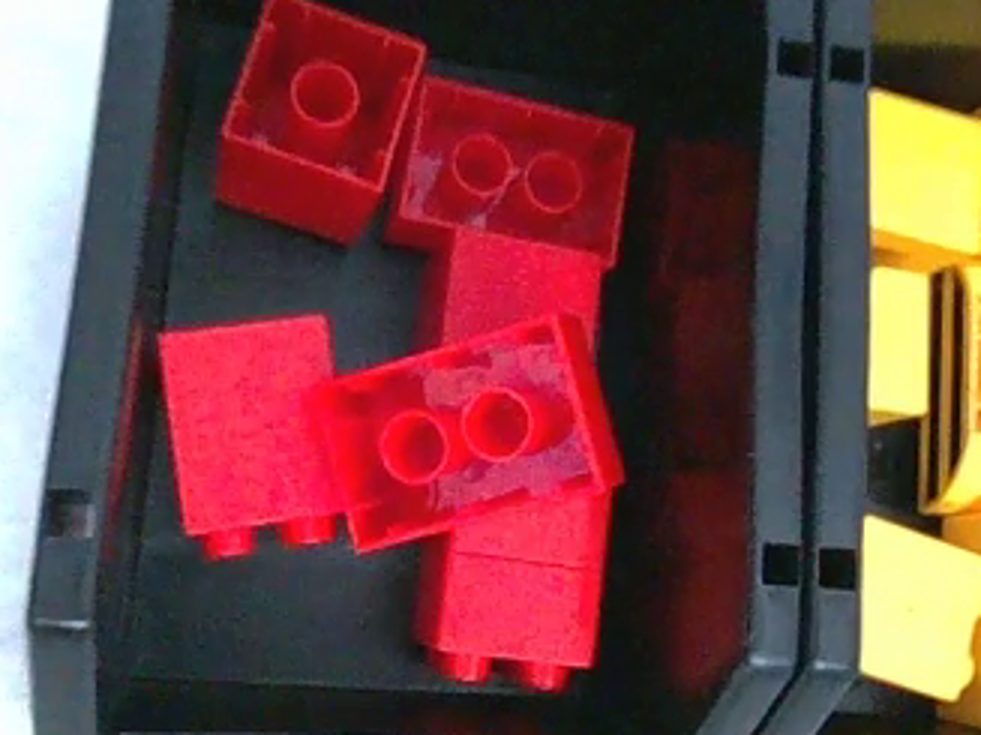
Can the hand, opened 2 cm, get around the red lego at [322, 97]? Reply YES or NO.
NO.

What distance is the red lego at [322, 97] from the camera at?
The red lego at [322, 97] sits about 22.9 cm away.

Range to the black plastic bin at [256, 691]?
23.9 cm from the camera.

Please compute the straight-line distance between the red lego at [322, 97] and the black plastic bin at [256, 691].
That's roughly 11.9 cm.

